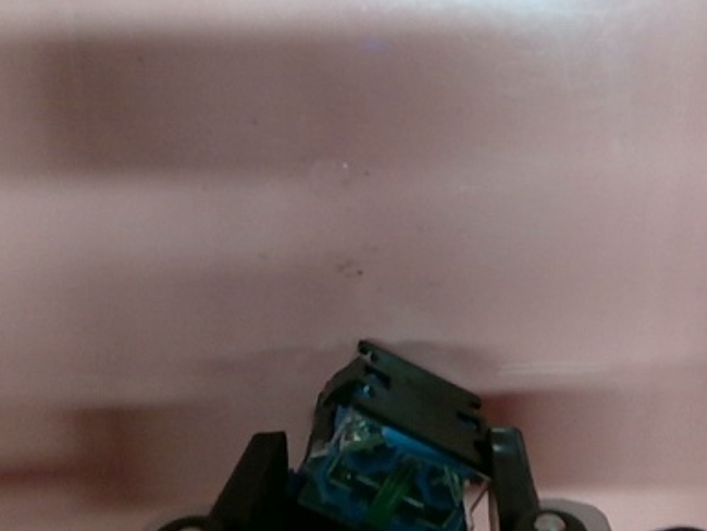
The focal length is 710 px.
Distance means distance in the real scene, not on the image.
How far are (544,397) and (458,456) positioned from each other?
35 millimetres

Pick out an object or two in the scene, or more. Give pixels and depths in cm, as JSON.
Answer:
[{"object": "button", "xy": [388, 471], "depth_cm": 14.1}, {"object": "pink tray", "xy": [392, 138], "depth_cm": 14.8}]

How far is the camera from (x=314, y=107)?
0.147m

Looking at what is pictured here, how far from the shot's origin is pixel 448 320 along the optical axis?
0.526 feet

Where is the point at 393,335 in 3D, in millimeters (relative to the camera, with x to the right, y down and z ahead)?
(9, 16, 162)

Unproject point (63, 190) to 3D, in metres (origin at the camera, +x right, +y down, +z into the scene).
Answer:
(-0.061, -0.016, 0.157)

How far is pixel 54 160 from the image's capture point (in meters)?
0.155

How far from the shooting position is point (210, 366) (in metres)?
0.168

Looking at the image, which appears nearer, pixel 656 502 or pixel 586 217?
pixel 586 217

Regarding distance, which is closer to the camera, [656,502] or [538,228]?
[538,228]

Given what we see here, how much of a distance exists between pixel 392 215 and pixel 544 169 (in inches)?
1.34

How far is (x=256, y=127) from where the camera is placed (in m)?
0.149

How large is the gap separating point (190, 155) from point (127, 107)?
1.6 cm

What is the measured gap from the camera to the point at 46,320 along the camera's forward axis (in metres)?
0.167

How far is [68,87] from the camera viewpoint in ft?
0.490

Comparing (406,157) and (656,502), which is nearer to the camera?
(406,157)

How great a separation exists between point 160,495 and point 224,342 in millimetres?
44

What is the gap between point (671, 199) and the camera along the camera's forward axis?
0.483 feet
